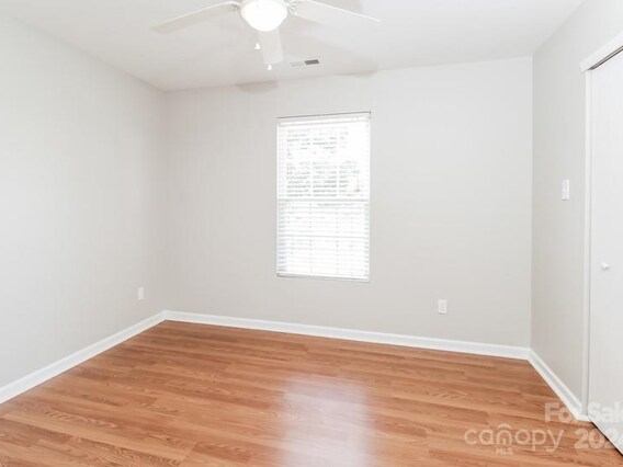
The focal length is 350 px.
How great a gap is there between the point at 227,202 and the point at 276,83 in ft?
4.35

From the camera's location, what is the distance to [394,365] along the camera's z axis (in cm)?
292

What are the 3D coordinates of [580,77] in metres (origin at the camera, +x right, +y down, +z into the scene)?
(1.68, -0.97, 2.20)

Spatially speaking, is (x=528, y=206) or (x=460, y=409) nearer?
(x=460, y=409)

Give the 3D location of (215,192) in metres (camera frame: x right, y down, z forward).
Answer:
(-1.05, -0.45, 3.79)

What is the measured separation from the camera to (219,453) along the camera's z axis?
1849 mm

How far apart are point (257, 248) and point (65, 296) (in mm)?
1711

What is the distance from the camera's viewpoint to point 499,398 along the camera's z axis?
2415mm

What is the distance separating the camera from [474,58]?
9.87ft

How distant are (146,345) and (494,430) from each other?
9.51ft

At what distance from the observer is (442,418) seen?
2.18 meters

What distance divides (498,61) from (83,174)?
3.66 meters

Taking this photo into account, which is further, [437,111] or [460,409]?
[437,111]

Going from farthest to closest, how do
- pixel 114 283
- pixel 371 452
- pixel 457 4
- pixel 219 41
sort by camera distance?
pixel 114 283, pixel 219 41, pixel 457 4, pixel 371 452

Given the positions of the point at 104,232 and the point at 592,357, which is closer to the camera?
the point at 592,357

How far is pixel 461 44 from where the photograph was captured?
2.75 m

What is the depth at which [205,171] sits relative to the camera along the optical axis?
381 cm

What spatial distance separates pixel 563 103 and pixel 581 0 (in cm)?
60

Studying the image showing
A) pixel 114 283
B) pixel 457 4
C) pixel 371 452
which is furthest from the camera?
pixel 114 283

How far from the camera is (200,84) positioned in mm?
3684

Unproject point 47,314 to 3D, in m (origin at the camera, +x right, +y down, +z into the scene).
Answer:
(-2.01, 0.62, 2.64)

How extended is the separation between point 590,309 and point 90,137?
3903mm

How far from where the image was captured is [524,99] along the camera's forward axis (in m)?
2.99
